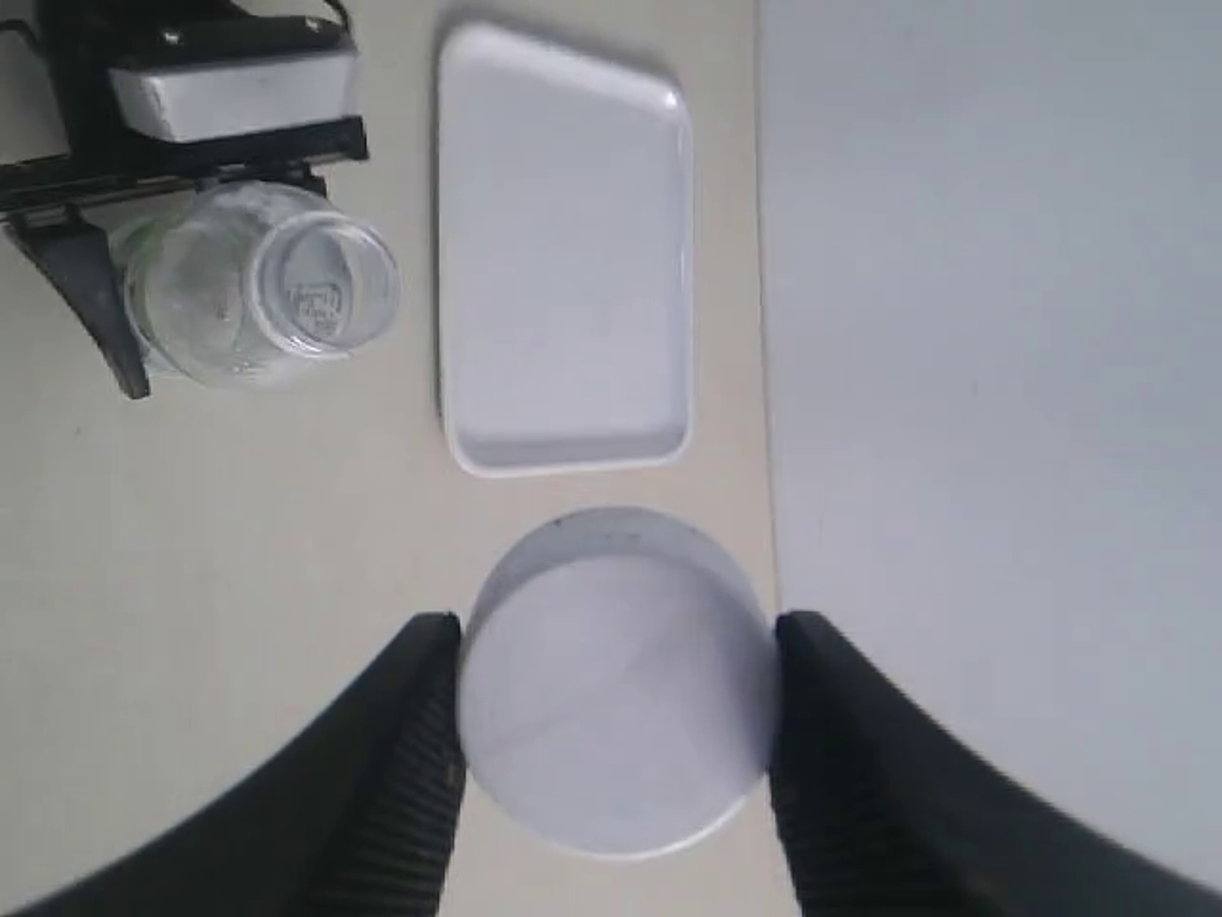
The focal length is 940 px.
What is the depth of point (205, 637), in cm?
45.7
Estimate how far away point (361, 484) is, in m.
0.509
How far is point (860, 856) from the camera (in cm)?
8.2
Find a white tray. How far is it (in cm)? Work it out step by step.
Location: (562, 144)
Opposite edges: (565, 48), (565, 469)
Apparent span = 469 - 48 = 421 px
Actual span ≈ 26.4 cm
Depth = focal length · actual span / apparent span = 940 · 26.4 / 421 = 58.9 cm
